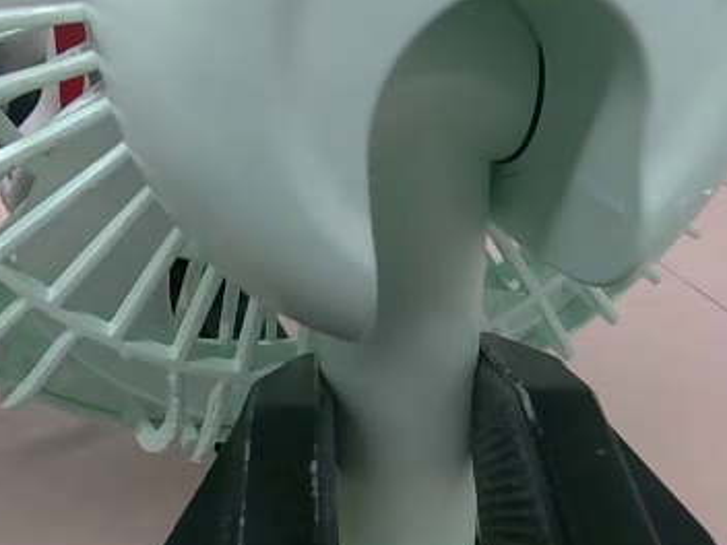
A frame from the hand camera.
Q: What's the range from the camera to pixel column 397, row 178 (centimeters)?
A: 6.8cm
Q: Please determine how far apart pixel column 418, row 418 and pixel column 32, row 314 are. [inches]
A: 1.7in
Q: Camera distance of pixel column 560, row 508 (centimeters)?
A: 6.4cm
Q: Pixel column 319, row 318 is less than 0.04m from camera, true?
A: nope
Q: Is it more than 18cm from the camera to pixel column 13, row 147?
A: nope
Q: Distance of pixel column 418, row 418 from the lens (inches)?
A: 3.3in
